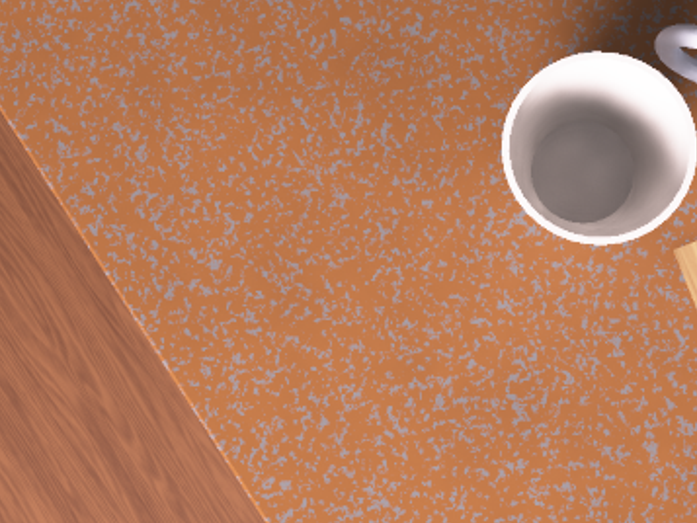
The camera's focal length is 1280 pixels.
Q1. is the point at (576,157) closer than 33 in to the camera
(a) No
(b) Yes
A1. b

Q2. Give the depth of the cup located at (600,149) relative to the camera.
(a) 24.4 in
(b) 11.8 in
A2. a

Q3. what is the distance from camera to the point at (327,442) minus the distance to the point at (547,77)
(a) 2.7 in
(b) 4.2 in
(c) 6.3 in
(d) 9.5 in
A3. b

